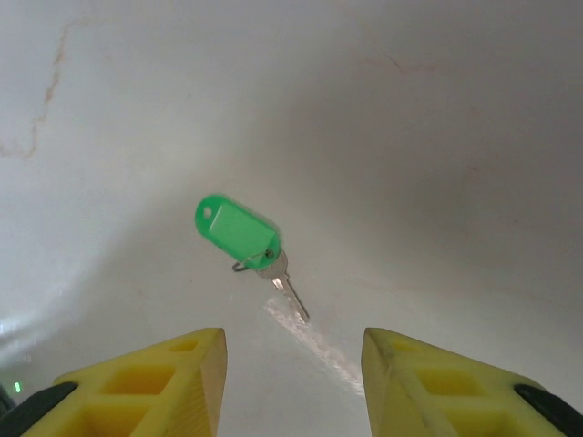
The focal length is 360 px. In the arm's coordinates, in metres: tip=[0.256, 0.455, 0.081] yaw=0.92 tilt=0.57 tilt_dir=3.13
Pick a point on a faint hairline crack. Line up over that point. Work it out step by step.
Faint hairline crack: at (50, 91)
Going straight down, the gripper lands at: (347, 293)
Gap right in the image ≈ -0.184 m
Gap up in the image ≈ 0.108 m
Image right, in the arm's axes = (cos(yaw), sin(yaw)) = (cos(0.92), sin(0.92)) = (0.606, 0.796)
Image up, in the arm's axes = (-sin(yaw), cos(yaw)) = (-0.796, 0.606)
Move = gap right * image right + gap up * image up = -0.184 * (0.606, 0.796) + 0.108 * (-0.796, 0.606) = (-0.197, -0.081) m
Target = tip + move = (0.256, 0.455) + (-0.197, -0.081) = (0.059, 0.374) m
Distance to move = sqrt((-0.197)^2 + (-0.081)^2) = 0.213 m
Lined up before moving (within 0.02 m)? 0.213 >= 0.02, so no
